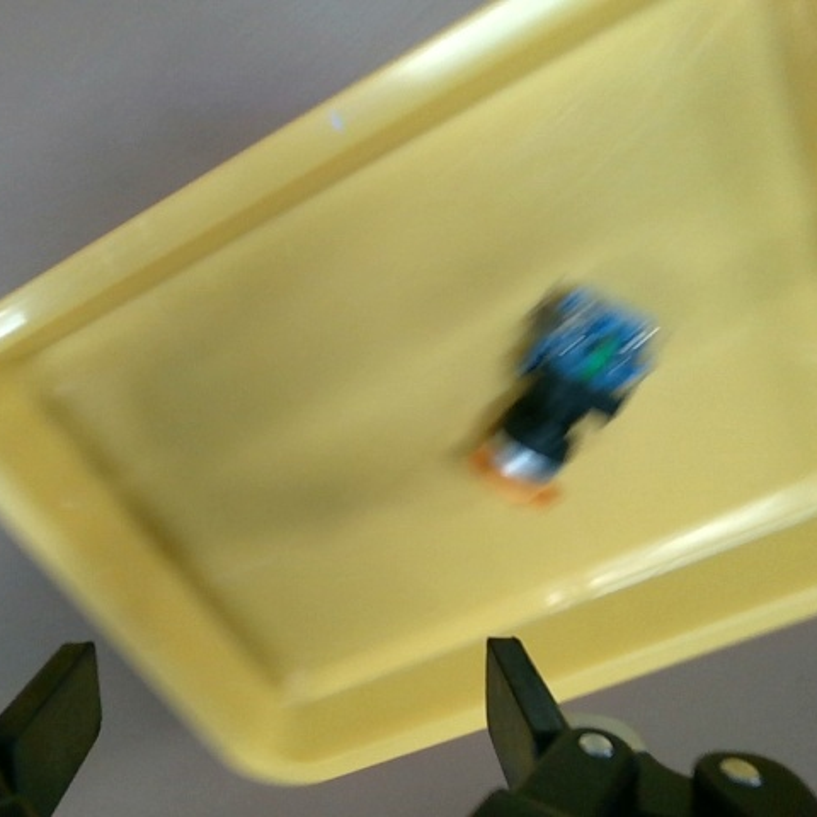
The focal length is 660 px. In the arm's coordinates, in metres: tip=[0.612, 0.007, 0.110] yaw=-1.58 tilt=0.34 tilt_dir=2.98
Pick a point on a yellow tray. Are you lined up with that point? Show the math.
Yellow tray: at (220, 417)
Spot straight below the gripper: (320, 434)
Offset right in the picture ~ -0.040 m
Offset up in the picture ~ 0.008 m
Picture right, in the arm's axes = (cos(yaw), sin(yaw)) = (cos(-1.58), sin(-1.58)) = (-0.009, -1.000)
Picture up, in the arm's axes = (-sin(yaw), cos(yaw)) = (1.000, -0.009)
Move = offset right * picture right + offset up * picture up = -0.040 * (-0.009, -1.000) + 0.008 * (1.000, -0.009) = (0.008, 0.040) m
New position = tip + move = (0.612, 0.007) + (0.008, 0.040) = (0.620, 0.047) m
Length of the move = sqrt(0.008**2 + 0.040**2) = 0.041 m
Lined up (within 0.02 m)? 0.041 >= 0.02, so no
